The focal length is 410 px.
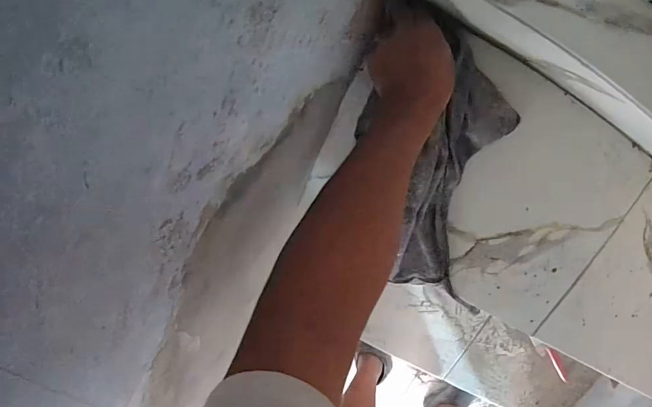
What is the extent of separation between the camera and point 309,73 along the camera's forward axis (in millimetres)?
360

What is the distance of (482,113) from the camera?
1.343 ft

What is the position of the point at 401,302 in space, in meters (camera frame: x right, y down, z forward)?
(0.148, 0.196, 0.784)

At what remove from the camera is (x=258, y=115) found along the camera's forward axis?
1.026 feet

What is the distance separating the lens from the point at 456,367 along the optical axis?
77.5 cm

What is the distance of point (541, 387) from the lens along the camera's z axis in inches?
27.98

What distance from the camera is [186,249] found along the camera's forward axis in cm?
29.8

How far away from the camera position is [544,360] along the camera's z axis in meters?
0.69

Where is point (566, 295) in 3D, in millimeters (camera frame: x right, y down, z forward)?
(313, 118, 460)

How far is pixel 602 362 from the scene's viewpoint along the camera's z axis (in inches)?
18.29

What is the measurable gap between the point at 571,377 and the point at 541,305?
0.37 meters

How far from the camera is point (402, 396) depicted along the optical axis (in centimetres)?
210.4

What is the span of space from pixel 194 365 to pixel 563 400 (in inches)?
30.15

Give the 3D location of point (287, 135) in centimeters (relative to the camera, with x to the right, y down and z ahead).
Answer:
(-3.8, -6.4, 38.9)
